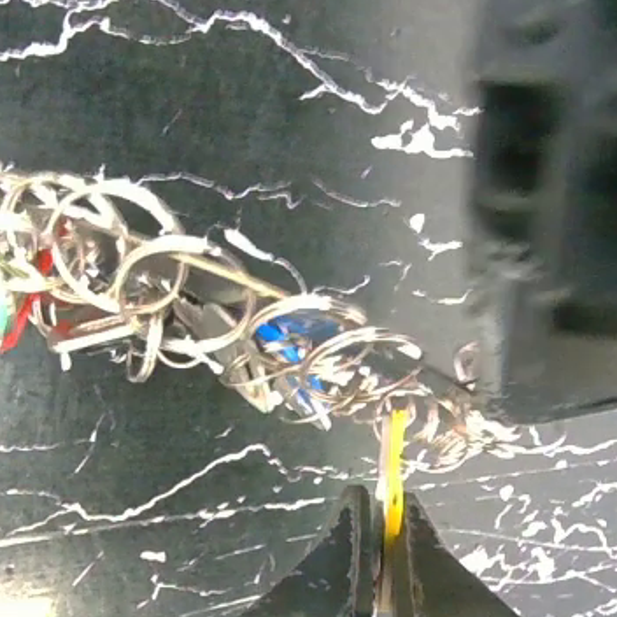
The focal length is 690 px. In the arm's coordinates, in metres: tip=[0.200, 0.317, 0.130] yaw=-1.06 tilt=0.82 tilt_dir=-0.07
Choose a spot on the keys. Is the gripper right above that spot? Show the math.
Keys: pixel (155, 290)
Spot straight below the gripper: (216, 405)
Error right in the image ≈ -0.019 m
Error up in the image ≈ 0.042 m
Image right, in the arm's axes = (cos(yaw), sin(yaw)) = (cos(-1.06), sin(-1.06)) = (0.489, -0.872)
Image up, in the arm's axes = (-sin(yaw), cos(yaw)) = (0.872, 0.489)
Move = error right × image right + error up × image up = -0.019 × (0.489, -0.872) + 0.042 × (0.872, 0.489) = (0.027, 0.037) m
Target = tip + move = (0.200, 0.317) + (0.027, 0.037) = (0.227, 0.354) m
Distance to move = √(0.027² + 0.037²) = 0.046 m
Lined up (within 0.02 m)? 0.046 ≥ 0.02, so no
